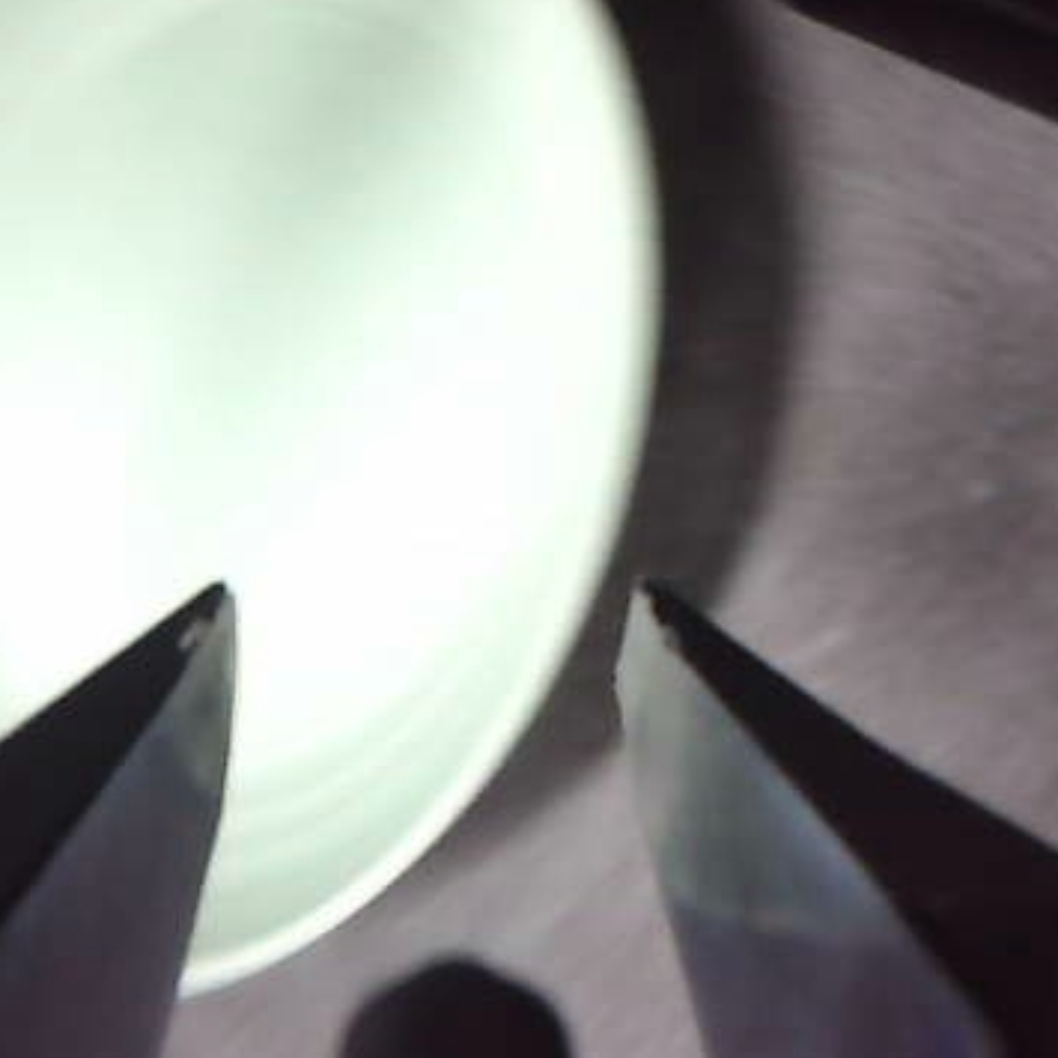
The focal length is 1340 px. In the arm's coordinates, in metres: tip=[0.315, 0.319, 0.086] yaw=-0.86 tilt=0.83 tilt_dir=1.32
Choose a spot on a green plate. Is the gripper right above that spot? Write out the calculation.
Green plate: at (222, 242)
Spot straight below the gripper: (694, 658)
Error right in the picture ≈ -0.090 m
Error up in the picture ≈ 0.080 m
Picture right, in the arm's axes = (cos(yaw), sin(yaw)) = (cos(-0.86), sin(-0.86)) = (0.652, -0.758)
Picture up, in the arm's axes = (-sin(yaw), cos(yaw)) = (0.758, 0.652)
Move = error right × picture right + error up × picture up = -0.090 × (0.652, -0.758) + 0.080 × (0.758, 0.652) = (0.002, 0.120) m
New position = tip + move = (0.315, 0.319) + (0.002, 0.120) = (0.317, 0.439) m
Distance to move = √(0.002² + 0.120²) = 0.120 m
Lined up (within 0.02 m)? 0.120 ≥ 0.02, so no
